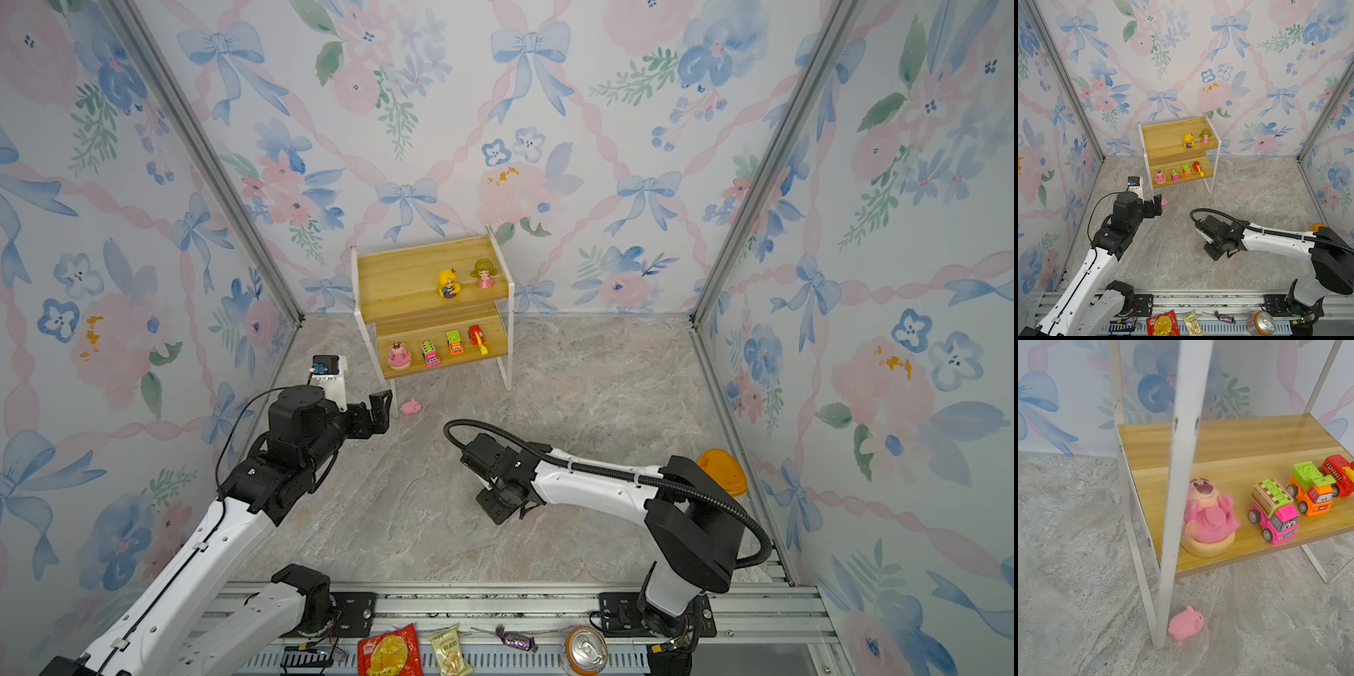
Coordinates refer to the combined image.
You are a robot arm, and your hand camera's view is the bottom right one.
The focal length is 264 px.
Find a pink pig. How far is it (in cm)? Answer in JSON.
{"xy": [1186, 623], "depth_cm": 32.8}
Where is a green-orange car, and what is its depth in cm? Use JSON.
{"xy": [1310, 491], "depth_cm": 26.0}
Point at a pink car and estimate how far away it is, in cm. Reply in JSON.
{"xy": [1274, 515], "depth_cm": 22.9}
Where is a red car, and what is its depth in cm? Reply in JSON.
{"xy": [1341, 474], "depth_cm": 28.6}
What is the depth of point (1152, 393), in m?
0.472
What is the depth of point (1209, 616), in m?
0.366
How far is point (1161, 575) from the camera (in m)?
0.197
